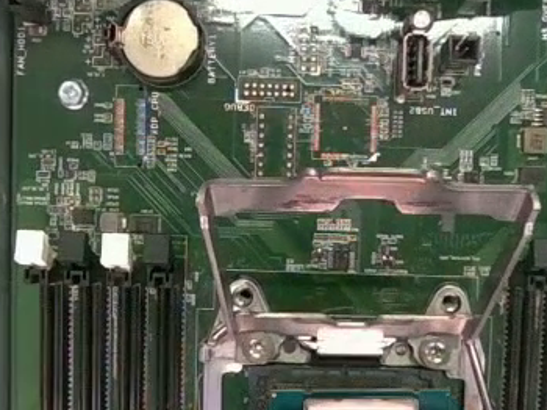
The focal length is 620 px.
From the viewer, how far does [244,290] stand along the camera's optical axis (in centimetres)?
17.0

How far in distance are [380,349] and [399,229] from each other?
33 millimetres

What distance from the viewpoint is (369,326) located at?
0.164 metres

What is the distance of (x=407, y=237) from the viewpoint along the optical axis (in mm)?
168

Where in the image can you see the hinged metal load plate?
[368, 199]

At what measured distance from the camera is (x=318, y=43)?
171 mm

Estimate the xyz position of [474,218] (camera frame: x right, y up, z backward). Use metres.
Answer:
(0.055, -0.004, -0.167)

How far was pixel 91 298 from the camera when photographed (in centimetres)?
16.9

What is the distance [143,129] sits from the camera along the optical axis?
0.568 ft

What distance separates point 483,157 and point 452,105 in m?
0.017

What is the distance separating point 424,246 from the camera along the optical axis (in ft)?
0.550

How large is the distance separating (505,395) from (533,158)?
0.066 meters

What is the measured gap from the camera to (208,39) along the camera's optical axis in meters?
0.173

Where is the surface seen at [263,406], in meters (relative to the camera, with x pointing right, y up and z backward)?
(-0.003, -0.054, -0.164)
